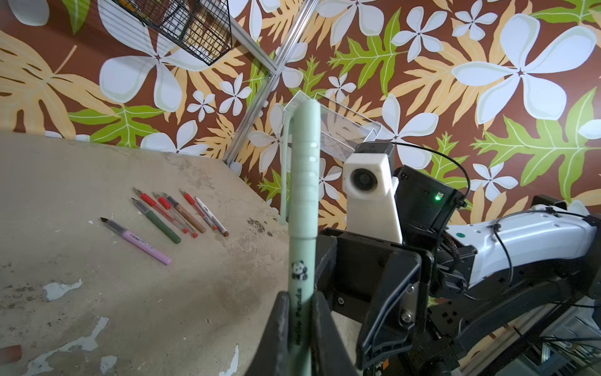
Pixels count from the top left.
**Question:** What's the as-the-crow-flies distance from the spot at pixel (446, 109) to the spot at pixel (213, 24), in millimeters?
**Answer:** Best guess: 666 mm.

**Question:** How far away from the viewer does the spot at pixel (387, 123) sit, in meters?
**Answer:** 0.659 m or so.

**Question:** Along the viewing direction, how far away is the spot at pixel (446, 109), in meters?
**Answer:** It's roughly 0.596 m from the lens.

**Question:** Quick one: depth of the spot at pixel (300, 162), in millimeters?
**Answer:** Roughly 90 mm from the viewpoint.

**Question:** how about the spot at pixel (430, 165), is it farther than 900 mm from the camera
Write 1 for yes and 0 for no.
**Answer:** 0

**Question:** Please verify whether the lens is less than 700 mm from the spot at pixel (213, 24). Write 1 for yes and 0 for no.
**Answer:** 1

